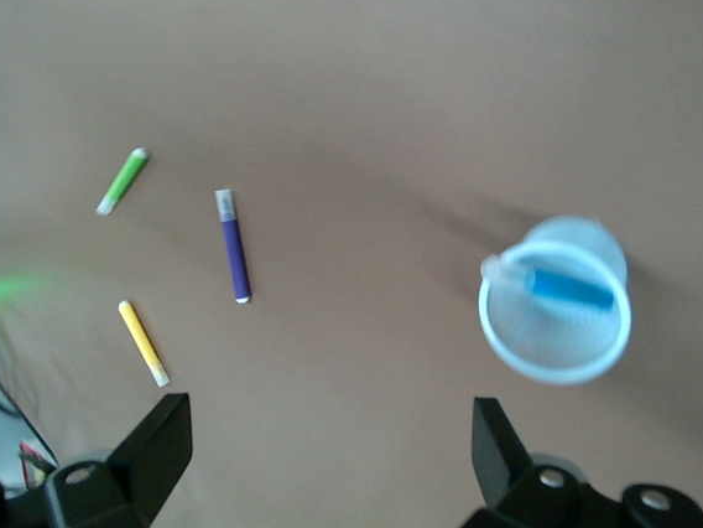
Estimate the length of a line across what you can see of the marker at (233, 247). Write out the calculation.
True size ≈ 13.0 cm
Opposite edges: (222, 190), (244, 302)
Size in pixels = sqrt((244 - 222)^2 + (302 - 190)^2) = 114 px
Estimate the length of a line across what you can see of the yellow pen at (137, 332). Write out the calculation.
True size ≈ 13.2 cm
Opposite edges: (122, 301), (163, 384)
Size in pixels = sqrt((163 - 122)^2 + (384 - 301)^2) = 93 px
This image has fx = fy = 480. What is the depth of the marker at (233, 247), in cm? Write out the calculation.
Distance = focal length * true size / size in pixels = 480 * 13.0 / 114 = 54.7 cm
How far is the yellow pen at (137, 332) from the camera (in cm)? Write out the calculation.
Distance = focal length * true size / size in pixels = 480 * 13.2 / 93 = 68.1 cm
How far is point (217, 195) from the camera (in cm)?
55.2
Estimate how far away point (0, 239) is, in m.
0.850
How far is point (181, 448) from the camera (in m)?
0.144
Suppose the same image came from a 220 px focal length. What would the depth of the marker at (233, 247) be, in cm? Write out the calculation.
Distance = focal length * true size / size in pixels = 220 * 13.0 / 114 = 25.1 cm
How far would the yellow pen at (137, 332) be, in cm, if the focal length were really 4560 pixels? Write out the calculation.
Distance = focal length * true size / size in pixels = 4560 * 13.2 / 93 = 647.2 cm
